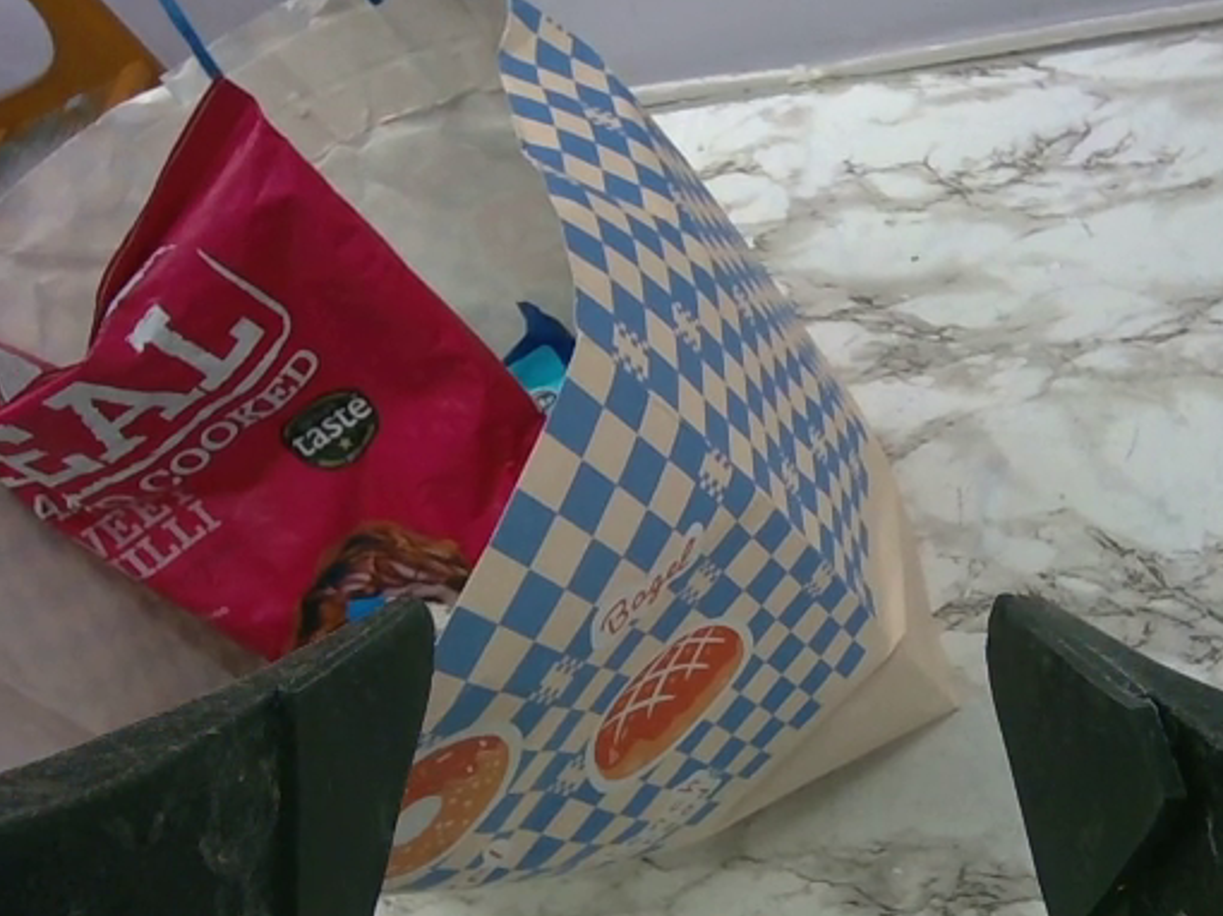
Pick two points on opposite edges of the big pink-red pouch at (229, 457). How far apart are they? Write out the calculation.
True size ≈ 13.4 cm
Edges: (126, 572), (405, 264)
Size in pixels = √((405 - 126)² + (572 - 264)²) = 416 px
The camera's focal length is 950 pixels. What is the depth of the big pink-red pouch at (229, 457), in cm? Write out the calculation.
Depth = focal length · true size / size in pixels = 950 · 13.4 / 416 = 30.6 cm
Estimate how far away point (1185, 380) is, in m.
0.44
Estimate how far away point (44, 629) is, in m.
0.29
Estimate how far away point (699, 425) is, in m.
0.22
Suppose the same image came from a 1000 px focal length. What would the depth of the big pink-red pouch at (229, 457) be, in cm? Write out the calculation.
Depth = focal length · true size / size in pixels = 1000 · 13.4 / 416 = 32.2 cm
